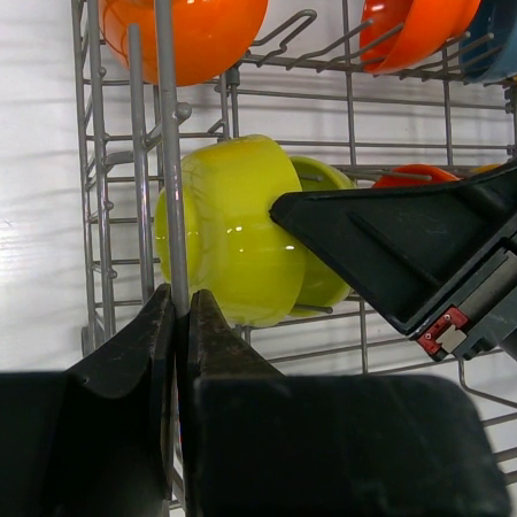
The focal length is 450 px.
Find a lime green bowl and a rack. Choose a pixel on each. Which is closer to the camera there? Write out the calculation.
Lime green bowl: at (245, 259), depth ≈ 21.5 cm
Rack: at (143, 148), depth ≈ 15.2 cm
Compare the depths: 15.2 < 21.5
Closer to the camera: rack
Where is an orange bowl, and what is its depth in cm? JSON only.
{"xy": [422, 171], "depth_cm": 30.8}
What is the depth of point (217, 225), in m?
0.22
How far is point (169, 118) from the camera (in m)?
0.12
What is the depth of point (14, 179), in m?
0.32
